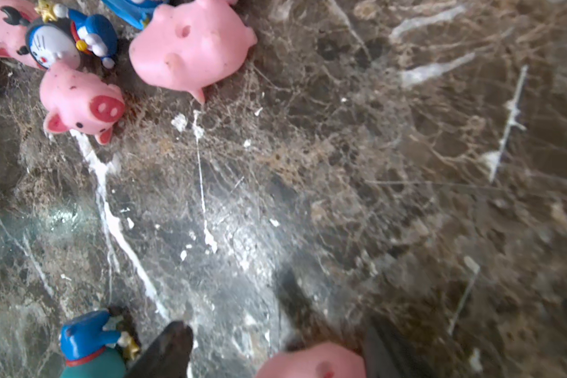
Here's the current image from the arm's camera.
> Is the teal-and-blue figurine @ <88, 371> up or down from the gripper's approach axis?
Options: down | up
down
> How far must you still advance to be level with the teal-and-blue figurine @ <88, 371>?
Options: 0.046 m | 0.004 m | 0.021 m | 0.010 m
0.021 m
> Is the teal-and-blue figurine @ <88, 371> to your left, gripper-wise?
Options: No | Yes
Yes
